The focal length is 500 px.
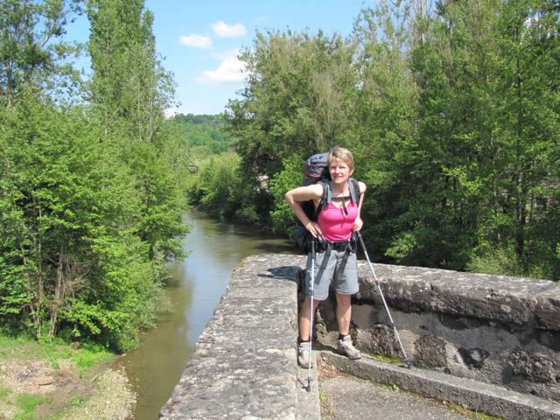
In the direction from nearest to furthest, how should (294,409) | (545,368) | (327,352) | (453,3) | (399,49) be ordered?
1. (294,409)
2. (545,368)
3. (327,352)
4. (453,3)
5. (399,49)

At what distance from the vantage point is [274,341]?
9.77 feet

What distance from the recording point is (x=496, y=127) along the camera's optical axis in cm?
1584

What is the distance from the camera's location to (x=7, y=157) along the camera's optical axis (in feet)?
50.4

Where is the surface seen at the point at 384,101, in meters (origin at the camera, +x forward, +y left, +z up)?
(22.59, -4.72, 4.88)

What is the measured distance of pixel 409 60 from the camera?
2242cm

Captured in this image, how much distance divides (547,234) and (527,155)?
2.50 metres

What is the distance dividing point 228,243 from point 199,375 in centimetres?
3188

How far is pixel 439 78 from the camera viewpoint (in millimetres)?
18641

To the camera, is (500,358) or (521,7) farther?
(521,7)

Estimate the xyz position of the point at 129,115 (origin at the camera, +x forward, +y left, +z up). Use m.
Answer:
(30.02, 9.00, 5.64)

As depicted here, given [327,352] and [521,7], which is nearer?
[327,352]

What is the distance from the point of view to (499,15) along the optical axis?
16594 mm

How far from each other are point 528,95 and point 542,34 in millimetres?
2080

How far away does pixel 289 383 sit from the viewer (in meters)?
2.45

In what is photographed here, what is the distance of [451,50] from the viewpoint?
19125 mm

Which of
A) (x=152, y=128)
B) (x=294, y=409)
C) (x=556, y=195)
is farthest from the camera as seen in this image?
(x=152, y=128)

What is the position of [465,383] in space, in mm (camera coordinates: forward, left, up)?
(3547, -1311, -1230)

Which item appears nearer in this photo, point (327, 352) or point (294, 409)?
point (294, 409)

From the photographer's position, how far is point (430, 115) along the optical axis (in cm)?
1916

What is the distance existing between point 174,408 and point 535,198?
16.5m

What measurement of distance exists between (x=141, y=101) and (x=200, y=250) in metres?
9.90

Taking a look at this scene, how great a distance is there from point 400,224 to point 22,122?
47.8 feet
